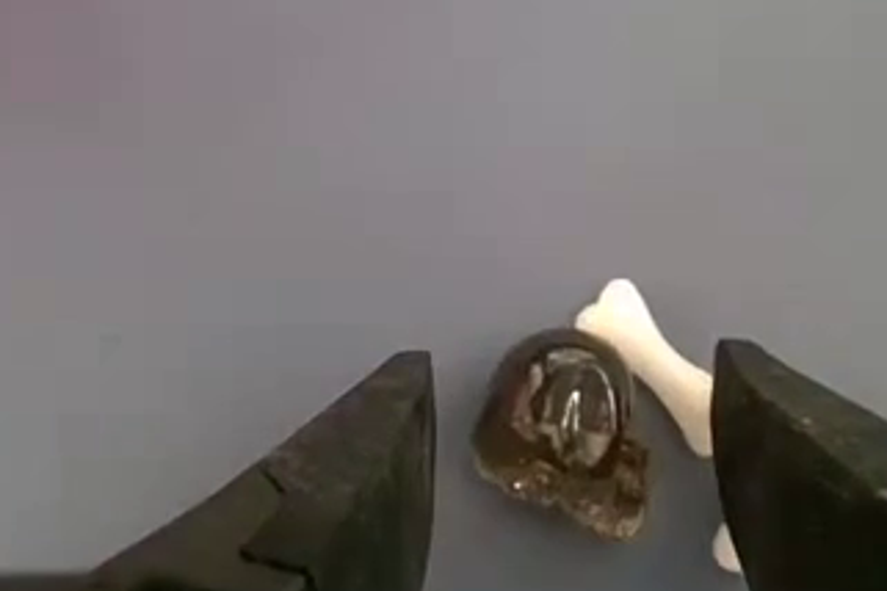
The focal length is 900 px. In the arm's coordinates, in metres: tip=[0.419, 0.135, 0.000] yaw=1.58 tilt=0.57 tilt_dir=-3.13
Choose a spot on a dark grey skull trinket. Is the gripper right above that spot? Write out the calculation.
Dark grey skull trinket: at (562, 440)
Where the gripper would land: (583, 399)
Offset right in the image ≈ -0.003 m
Offset up in the image ≈ -0.005 m
Image right, in the arm's axes = (cos(yaw), sin(yaw)) = (cos(1.58), sin(1.58)) = (-0.009, 1.000)
Image up, in the arm's axes = (-sin(yaw), cos(yaw)) = (-1.000, -0.009)
Move = offset right × image right + offset up × image up = -0.003 × (-0.009, 1.000) + (-0.005) × (-1.000, -0.009) = (0.005, -0.003) m
Target = tip + move = (0.419, 0.135) + (0.005, -0.003) = (0.424, 0.132) m
Length of the move = √(0.005² + (-0.003)²) = 0.006 m
Lined up (within 0.02 m)? 0.006 < 0.02, so yes
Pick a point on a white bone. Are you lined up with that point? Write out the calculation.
White bone: at (642, 343)
Where the gripper would land: (583, 399)
Offset right in the image ≈ 0.007 m
Offset up in the image ≈ 0.007 m
Image right, in the arm's axes = (cos(yaw), sin(yaw)) = (cos(1.58), sin(1.58)) = (-0.009, 1.000)
Image up, in the arm's axes = (-sin(yaw), cos(yaw)) = (-1.000, -0.009)
Move = offset right × image right + offset up × image up = 0.007 × (-0.009, 1.000) + 0.007 × (-1.000, -0.009) = (-0.007, 0.007) m
Target = tip + move = (0.419, 0.135) + (-0.007, 0.007) = (0.412, 0.142) m
Length of the move = √((-0.007)² + 0.007²) = 0.010 m
Lined up (within 0.02 m)? 0.010 < 0.02, so yes
